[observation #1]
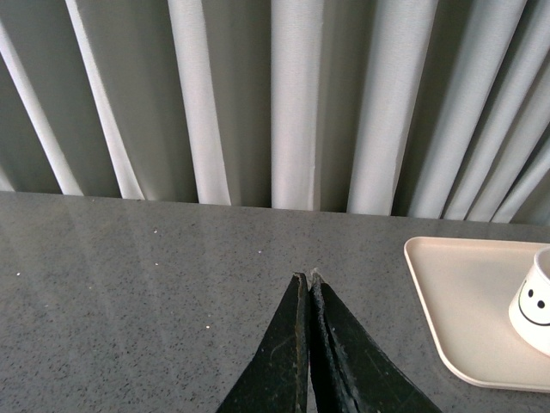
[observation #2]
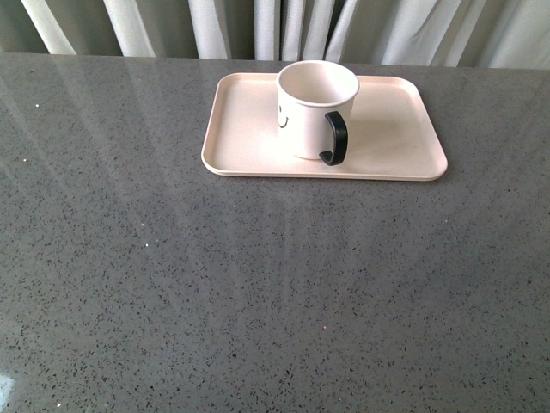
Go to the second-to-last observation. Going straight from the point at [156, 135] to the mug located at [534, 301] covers 55.1 centimeters.
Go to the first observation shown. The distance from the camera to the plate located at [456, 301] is 41.8 centimeters.
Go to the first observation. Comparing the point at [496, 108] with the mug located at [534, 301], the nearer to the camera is the mug located at [534, 301].
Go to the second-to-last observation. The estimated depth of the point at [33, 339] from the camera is 36.6 centimeters.
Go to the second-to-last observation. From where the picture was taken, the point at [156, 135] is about 56.0 centimeters away.
